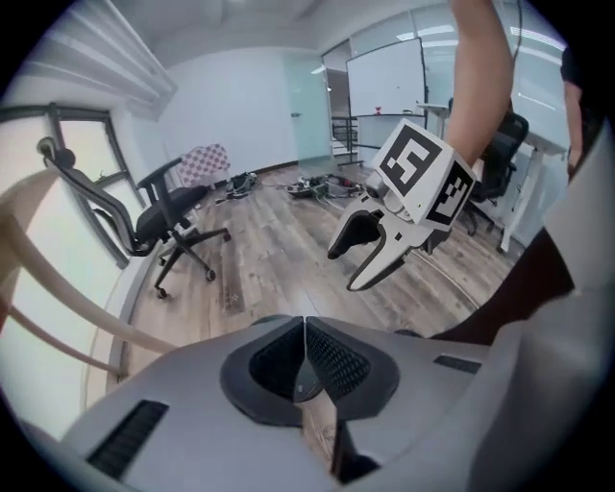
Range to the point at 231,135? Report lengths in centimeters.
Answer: ~210.0 centimeters
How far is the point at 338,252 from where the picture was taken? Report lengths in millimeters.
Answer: ~217 millimeters
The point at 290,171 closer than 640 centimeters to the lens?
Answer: Yes
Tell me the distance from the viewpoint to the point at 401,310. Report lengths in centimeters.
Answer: ~53.5 centimeters
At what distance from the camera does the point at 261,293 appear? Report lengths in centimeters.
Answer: ~68.5 centimeters
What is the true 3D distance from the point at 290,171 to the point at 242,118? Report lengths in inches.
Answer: ~54.1 inches
